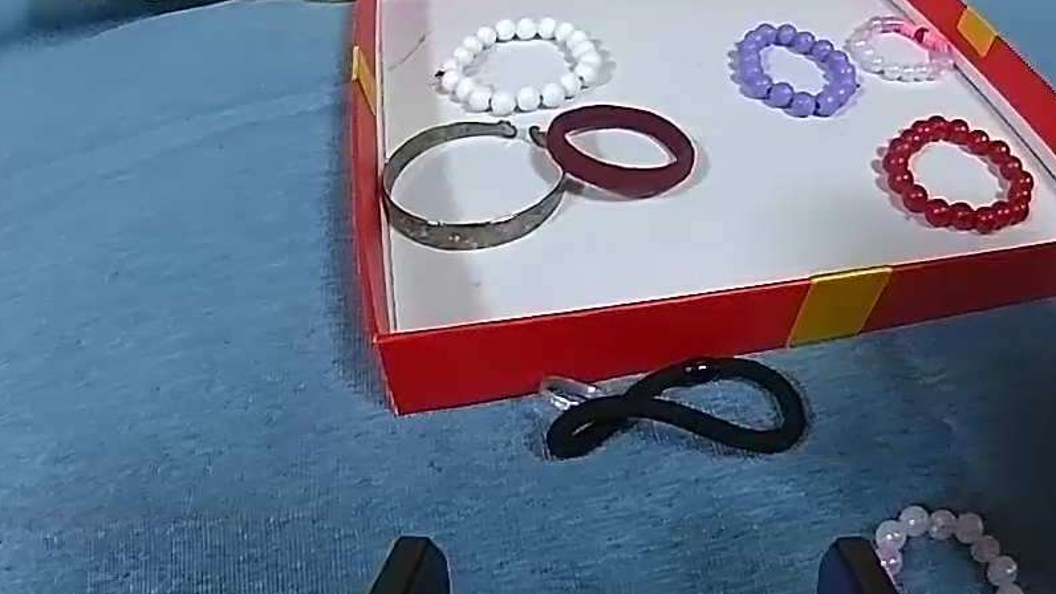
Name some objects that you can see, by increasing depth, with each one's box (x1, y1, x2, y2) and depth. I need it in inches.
1. black cord bracelet: [544, 358, 808, 459], 8.3 in
2. silver metal bangle: [379, 119, 570, 251], 9.9 in
3. dark red bangle: [529, 103, 695, 199], 10.7 in
4. dark red bangle: [882, 115, 1033, 233], 10.7 in
5. white bead bracelet: [438, 17, 602, 117], 12.1 in
6. purple bead bracelet: [732, 23, 858, 118], 12.2 in

